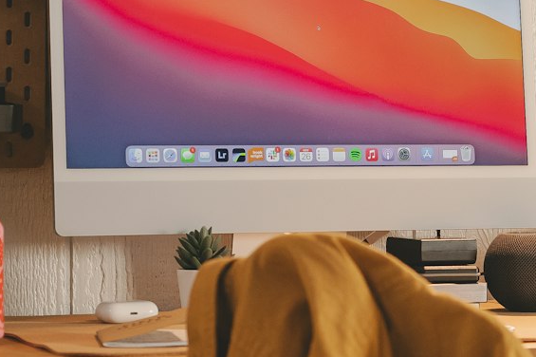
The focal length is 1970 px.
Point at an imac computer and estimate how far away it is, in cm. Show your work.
Position in the image: (286, 57)
Endpoints: (52, 40), (529, 74)
Size in pixels = √((529 - 52)² + (74 - 40)²) = 478 px
Actual size ≈ 56.9 cm
Distance = focal length · actual size / size in pixels = 1970 · 56.9 / 478 = 234.5 cm
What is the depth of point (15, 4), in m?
2.422
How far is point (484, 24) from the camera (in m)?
2.421
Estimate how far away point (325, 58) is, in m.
2.357
